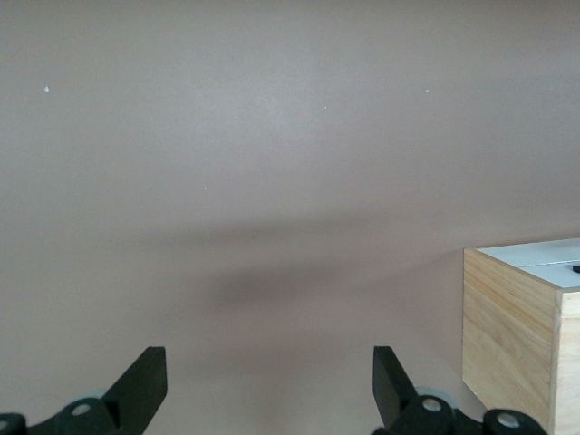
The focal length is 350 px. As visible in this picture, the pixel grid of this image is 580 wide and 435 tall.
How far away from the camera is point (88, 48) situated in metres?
0.50

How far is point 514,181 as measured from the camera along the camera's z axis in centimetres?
58.4

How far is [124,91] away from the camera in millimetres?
511

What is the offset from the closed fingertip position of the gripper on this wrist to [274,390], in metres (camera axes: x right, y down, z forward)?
(-0.023, 0.239, 0.460)

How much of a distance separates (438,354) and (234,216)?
44.4 cm

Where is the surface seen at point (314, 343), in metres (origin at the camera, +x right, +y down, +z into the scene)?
(0.039, 0.214, 0.613)

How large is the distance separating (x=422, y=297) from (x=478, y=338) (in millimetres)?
107

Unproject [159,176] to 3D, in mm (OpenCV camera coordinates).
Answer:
(-204, -69, 538)

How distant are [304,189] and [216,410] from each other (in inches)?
16.62

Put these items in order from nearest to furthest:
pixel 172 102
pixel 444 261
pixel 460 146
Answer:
pixel 172 102
pixel 460 146
pixel 444 261

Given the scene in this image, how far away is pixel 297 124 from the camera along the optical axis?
539 mm

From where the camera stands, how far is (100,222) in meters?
0.54

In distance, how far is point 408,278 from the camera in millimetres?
603

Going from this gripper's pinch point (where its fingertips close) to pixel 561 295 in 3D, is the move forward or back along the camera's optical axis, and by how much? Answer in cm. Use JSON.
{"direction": "forward", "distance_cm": 24.2}

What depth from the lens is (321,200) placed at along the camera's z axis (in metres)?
0.56

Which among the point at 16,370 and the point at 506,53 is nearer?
the point at 506,53

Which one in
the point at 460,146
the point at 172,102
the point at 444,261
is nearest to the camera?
the point at 172,102

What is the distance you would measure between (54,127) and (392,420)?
0.59 m

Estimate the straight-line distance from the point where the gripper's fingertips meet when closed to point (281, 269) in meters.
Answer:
0.42

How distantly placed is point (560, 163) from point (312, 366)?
0.55 meters

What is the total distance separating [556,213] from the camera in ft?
1.98

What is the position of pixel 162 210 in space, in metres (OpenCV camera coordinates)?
(-0.204, -0.017, 0.548)

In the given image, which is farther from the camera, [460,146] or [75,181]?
[460,146]

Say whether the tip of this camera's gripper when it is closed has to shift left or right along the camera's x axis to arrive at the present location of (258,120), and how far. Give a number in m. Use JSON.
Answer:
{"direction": "left", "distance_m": 0.042}

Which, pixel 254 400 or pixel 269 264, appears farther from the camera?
pixel 254 400

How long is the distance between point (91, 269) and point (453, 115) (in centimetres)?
62.8

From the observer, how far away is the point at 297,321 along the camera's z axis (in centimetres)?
60.2
